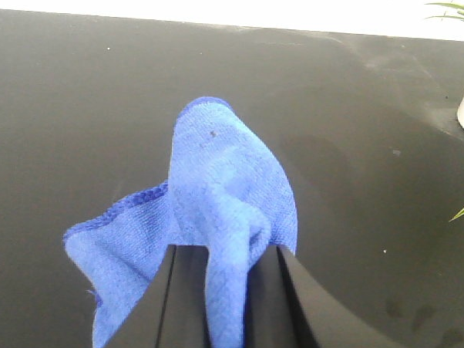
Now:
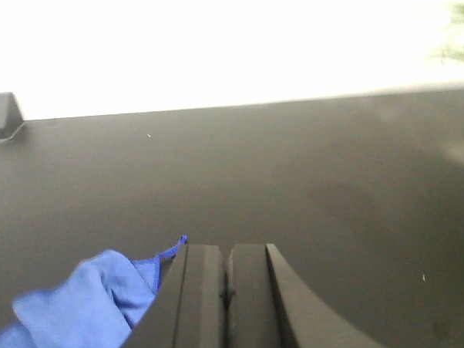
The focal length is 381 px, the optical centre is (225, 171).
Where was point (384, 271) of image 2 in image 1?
[347, 240]
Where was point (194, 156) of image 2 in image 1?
[160, 82]
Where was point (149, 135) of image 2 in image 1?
[109, 48]
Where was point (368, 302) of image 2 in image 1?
[328, 273]
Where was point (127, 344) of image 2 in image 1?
on the gripper
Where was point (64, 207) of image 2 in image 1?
[2, 127]
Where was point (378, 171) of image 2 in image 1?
[355, 127]
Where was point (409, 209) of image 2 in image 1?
[381, 174]
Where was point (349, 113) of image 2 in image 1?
[334, 53]
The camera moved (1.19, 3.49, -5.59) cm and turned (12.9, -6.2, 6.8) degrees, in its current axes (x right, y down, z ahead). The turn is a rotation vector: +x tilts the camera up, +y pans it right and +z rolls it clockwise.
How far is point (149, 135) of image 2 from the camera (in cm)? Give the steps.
Match in image 1: (109, 48)
Lens distortion: small
Without the rotation = (109, 48) rotated by (-12.9, 6.2, -6.8) degrees = (149, 151)
Disparity in y = 151 - 135 = 16 px
Pixels from centre = 151 - 171 = -20 px
Depth = (focal length * move down - pixels from centre * move ahead) / disparity = (381 * 3.49 - (-20) * (-5.59)) / 16 = (1329.69 - 111.8) / 16 = 1217.89 / 16 = 76.1 cm
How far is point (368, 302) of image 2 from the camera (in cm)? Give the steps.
Match in image 1: (328, 273)
Lens distortion: small
Without the rotation = (328, 273) rotated by (-12.9, 6.2, -6.8) degrees = (404, 361)
Disparity in y = 361 - 302 = 59 px
Pixels from centre = 361 - 171 = 190 px
Depth = (focal length * move down - pixels from centre * move ahead) / disparity = (381 * 3.49 - 190 * (-5.59)) / 59 = (1329.69 - (-1062.1)) / 59 = 2391.79 / 59 = 40.5 cm
